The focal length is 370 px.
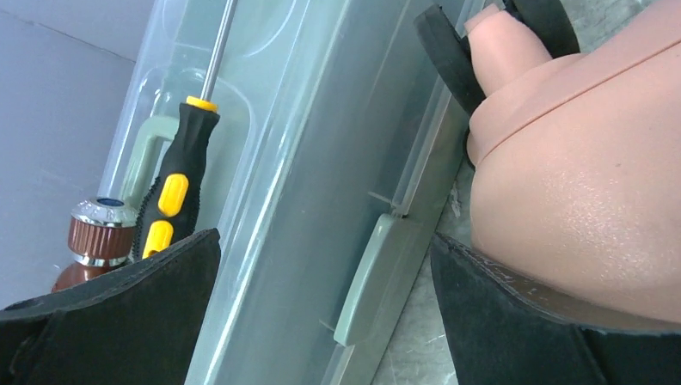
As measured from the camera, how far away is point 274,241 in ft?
0.647

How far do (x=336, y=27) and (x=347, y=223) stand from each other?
0.367 ft

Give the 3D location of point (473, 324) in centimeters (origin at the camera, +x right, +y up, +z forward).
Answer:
(3.7, -3.7, 10.4)

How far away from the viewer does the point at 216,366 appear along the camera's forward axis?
19.9 centimetres

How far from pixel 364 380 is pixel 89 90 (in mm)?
408

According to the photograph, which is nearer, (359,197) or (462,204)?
(359,197)

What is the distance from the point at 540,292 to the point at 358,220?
0.156 meters

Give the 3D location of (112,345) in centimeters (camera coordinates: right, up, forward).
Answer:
(-5.0, -3.3, 8.0)

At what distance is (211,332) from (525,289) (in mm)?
169

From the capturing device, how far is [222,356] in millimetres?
199

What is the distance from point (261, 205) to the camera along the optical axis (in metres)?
0.193

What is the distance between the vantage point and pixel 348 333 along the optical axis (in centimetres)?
23.4

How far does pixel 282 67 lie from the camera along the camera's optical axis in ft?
0.623

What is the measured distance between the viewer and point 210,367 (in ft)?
0.655

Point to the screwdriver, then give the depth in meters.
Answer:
(171, 200), 0.194 meters

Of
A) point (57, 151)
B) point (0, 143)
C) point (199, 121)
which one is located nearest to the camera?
point (199, 121)

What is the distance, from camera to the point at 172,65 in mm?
242

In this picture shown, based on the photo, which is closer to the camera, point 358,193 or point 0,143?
point 358,193
